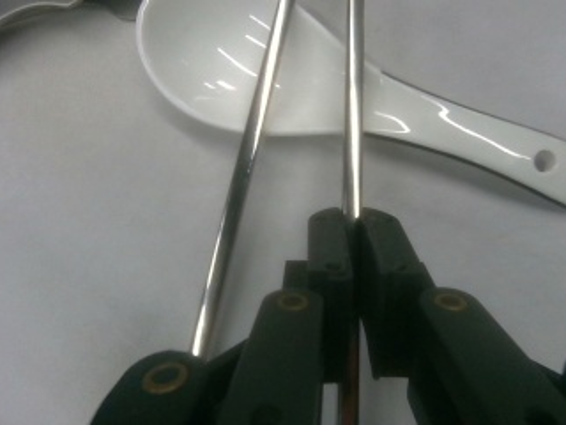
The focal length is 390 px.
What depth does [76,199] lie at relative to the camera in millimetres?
131

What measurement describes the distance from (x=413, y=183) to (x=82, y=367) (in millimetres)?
119

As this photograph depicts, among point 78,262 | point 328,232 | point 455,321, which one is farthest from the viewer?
point 78,262

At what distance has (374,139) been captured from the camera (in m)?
0.117

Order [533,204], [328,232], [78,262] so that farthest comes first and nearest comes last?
1. [78,262]
2. [533,204]
3. [328,232]

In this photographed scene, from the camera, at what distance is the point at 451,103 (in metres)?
0.103

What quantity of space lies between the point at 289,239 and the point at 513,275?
0.068 m

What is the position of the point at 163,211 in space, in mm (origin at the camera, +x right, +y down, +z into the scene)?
(-38, 0, 126)

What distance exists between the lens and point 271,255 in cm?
12.0

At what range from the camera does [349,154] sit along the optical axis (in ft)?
0.368

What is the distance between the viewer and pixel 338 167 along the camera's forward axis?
4.65 inches

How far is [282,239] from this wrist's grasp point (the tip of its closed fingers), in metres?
0.020

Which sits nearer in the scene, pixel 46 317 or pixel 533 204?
pixel 533 204

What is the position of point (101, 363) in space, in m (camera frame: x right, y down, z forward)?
(-0.057, 0.048, 0.126)

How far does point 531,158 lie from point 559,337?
53 mm

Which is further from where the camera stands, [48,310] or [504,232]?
[48,310]

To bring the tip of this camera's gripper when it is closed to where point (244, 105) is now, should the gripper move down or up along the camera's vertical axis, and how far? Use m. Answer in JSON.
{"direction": "up", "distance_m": 0.039}

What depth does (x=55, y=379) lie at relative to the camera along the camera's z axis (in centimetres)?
12.8

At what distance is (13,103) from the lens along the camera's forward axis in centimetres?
13.6

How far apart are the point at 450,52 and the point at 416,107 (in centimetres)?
2.8

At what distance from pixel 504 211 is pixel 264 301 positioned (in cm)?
8.2

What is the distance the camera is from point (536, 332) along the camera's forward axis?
10.6cm

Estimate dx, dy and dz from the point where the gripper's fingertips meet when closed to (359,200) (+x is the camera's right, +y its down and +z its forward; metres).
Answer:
(0.005, -0.012, 0.002)

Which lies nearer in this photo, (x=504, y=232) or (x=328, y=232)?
(x=328, y=232)

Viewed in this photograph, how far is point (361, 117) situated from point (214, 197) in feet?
0.169

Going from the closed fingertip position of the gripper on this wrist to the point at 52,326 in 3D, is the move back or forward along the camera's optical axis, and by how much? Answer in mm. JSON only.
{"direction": "forward", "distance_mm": 19}

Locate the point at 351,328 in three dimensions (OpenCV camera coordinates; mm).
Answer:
(13, 23, 74)
